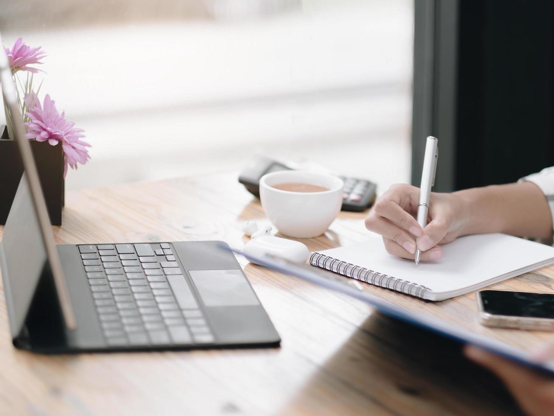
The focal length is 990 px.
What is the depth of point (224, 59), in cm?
160.7
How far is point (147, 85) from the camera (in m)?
1.518
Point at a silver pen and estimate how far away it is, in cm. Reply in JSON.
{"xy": [426, 185], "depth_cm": 102.3}
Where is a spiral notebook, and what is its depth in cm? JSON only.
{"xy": [445, 271], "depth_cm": 94.5}
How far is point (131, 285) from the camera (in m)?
0.871
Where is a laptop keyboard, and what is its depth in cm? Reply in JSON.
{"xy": [143, 296], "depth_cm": 85.1}
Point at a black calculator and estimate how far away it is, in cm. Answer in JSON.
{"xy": [350, 195], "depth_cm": 117.8}
